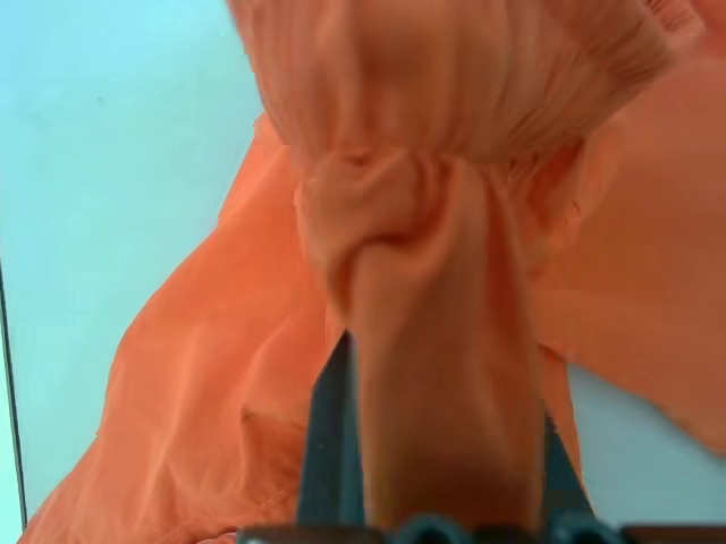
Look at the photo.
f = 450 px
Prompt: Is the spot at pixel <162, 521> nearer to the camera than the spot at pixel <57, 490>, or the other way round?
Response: spot at pixel <162, 521>

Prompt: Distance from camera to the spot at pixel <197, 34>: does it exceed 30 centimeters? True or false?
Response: false

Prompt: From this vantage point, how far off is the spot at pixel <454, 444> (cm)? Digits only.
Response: 6.7

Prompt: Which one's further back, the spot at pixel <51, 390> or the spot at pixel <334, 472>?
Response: spot at pixel <51, 390>

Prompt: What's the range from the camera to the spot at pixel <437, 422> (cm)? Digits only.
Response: 6.8

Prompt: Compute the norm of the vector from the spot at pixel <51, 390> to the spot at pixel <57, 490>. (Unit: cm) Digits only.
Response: 8.3

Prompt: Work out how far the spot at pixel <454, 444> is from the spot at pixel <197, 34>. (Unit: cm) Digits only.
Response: 26.2

